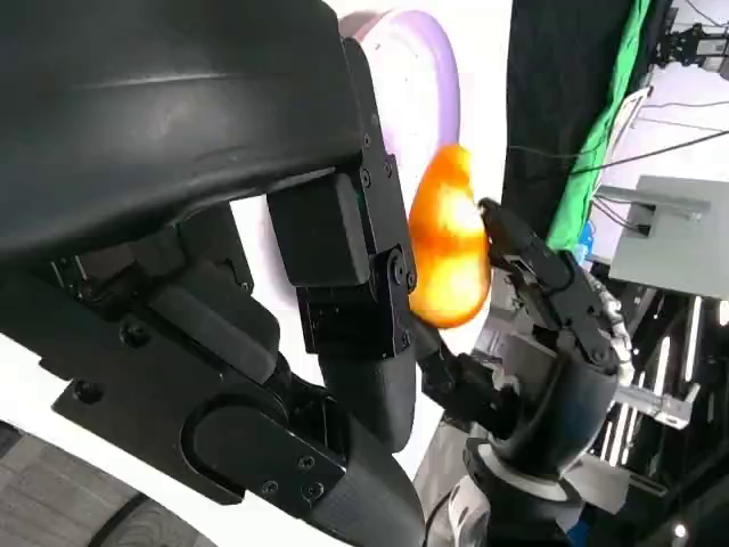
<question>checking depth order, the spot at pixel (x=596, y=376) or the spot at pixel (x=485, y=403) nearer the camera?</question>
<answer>the spot at pixel (x=596, y=376)</answer>
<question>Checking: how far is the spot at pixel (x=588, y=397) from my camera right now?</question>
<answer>20.7 centimeters</answer>
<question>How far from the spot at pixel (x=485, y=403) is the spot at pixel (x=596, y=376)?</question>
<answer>6.5 centimeters</answer>
